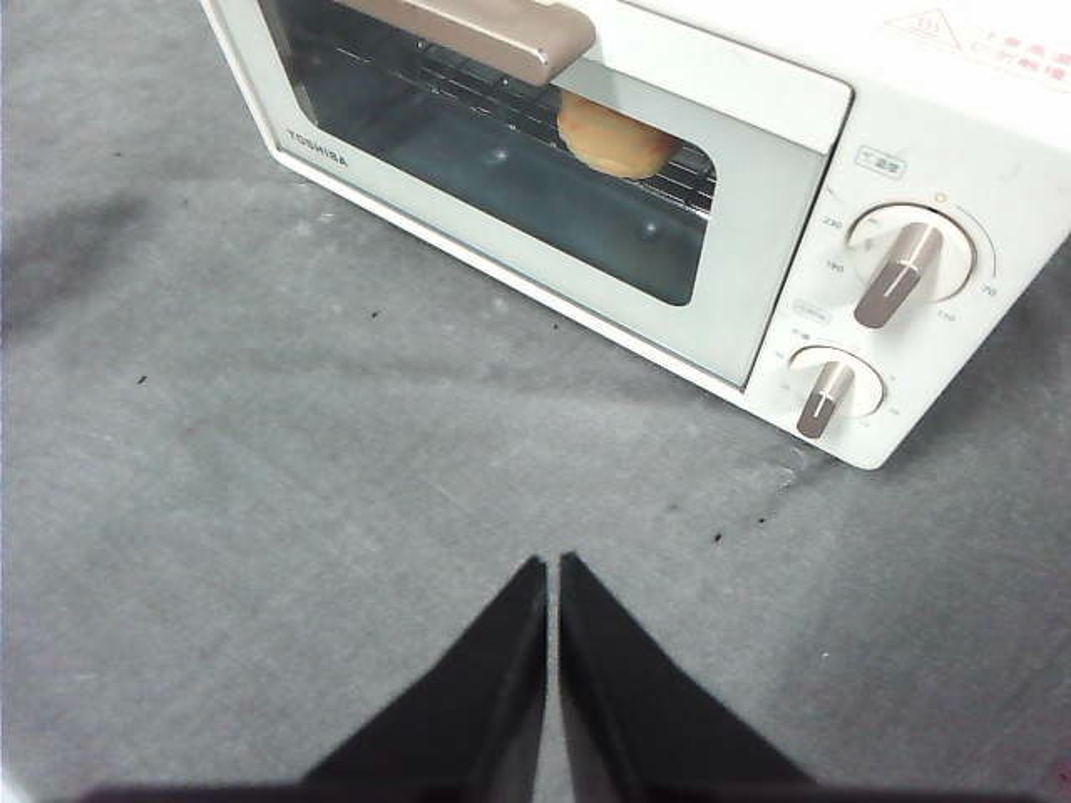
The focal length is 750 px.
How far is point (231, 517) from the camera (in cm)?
35.6
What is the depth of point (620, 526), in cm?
34.9
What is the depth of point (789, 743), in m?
0.302
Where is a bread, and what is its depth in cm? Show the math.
Pixel: (613, 141)
Opposite edges: (558, 120), (663, 165)
Apparent span = sqrt((663 - 558)^2 + (165 - 120)^2) = 114 px
True span: about 4.9 cm
Depth = focal length * true span / apparent span = 750 * 4.9 / 114 = 32.2 cm
